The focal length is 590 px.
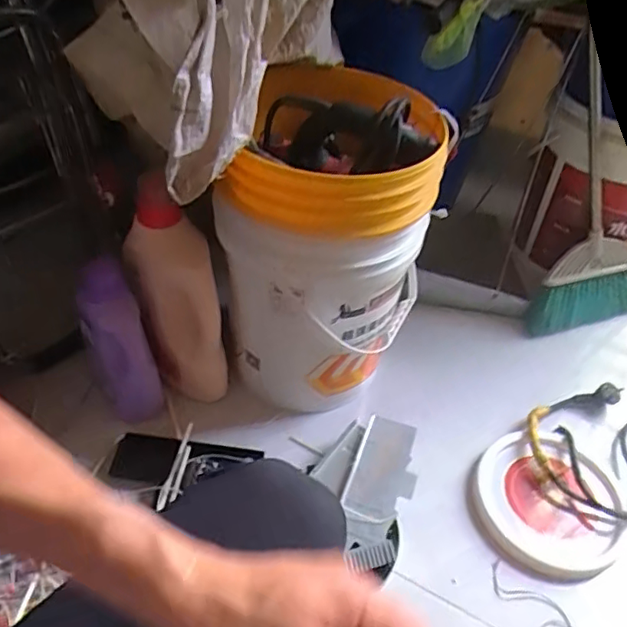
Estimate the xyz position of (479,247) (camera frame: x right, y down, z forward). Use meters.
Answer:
(0.387, -0.153, 1.383)

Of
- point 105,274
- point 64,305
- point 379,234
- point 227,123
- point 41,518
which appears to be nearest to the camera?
point 41,518

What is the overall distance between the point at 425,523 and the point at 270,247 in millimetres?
448

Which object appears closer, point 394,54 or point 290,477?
point 290,477

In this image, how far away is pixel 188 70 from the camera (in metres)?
0.580

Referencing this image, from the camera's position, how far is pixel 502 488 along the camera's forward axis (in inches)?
35.80

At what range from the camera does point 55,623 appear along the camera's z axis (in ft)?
1.241

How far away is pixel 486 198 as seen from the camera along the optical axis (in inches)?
52.11

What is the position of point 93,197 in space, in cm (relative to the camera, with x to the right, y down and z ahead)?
(-34.4, -18.1, 92.5)

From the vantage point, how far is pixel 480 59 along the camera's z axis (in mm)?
1003

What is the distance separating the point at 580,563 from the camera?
2.751 ft

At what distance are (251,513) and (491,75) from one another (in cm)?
89.8

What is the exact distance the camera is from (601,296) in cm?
117.2

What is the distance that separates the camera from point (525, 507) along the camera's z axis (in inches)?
35.15

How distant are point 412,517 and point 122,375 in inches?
19.38

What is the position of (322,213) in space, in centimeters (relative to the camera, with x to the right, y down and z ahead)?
(1.0, -11.7, 69.2)

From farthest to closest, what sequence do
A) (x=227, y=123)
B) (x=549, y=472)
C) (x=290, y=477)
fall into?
(x=549, y=472), (x=227, y=123), (x=290, y=477)

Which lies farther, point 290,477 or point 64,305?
point 64,305

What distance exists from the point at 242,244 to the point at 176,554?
20.70 inches

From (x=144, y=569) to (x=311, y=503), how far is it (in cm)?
21.5

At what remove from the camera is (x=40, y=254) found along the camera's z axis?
35.83 inches

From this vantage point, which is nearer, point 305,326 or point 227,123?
point 227,123

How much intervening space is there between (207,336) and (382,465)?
0.328 m
